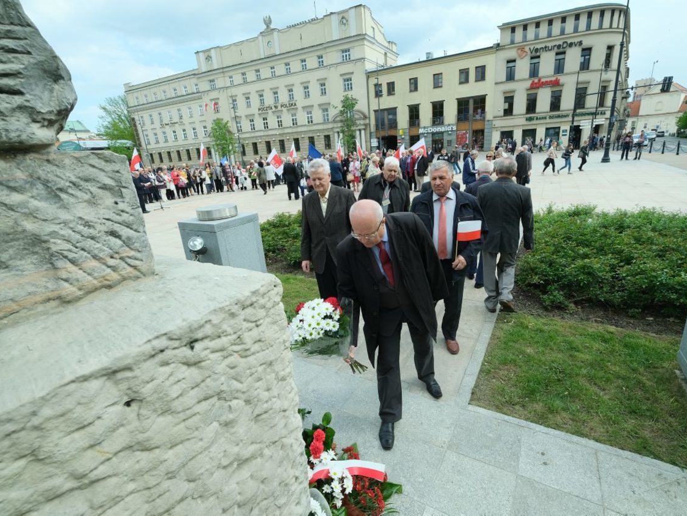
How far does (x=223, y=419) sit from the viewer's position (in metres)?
1.54

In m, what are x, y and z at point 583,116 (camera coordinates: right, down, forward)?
(26.13, -15.42, 38.12)

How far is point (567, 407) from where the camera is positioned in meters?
3.19

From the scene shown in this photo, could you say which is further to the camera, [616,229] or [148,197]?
[148,197]

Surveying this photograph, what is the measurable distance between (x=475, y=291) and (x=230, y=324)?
510 cm

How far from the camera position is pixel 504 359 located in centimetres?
391

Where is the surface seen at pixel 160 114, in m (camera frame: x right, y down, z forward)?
(-31.87, -25.13, 63.77)

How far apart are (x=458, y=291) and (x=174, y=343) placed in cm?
345

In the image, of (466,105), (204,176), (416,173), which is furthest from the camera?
(466,105)

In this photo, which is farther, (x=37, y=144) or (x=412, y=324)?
(x=412, y=324)

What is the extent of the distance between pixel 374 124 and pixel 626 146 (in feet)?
100

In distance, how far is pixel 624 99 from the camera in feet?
161

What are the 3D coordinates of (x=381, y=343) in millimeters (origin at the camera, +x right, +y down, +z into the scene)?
(341, 753, 3159)

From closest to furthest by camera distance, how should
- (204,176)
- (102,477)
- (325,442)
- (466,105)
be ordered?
(102,477) < (325,442) < (204,176) < (466,105)

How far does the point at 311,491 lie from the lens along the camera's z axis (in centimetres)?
231

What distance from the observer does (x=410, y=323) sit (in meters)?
3.12

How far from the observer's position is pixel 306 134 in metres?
50.7

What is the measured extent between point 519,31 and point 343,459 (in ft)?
163

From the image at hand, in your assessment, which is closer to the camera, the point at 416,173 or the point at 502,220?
the point at 502,220

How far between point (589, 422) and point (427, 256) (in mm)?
1995

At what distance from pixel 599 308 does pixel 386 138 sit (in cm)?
4679

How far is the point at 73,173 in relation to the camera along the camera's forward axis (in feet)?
4.93

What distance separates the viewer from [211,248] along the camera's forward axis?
387cm
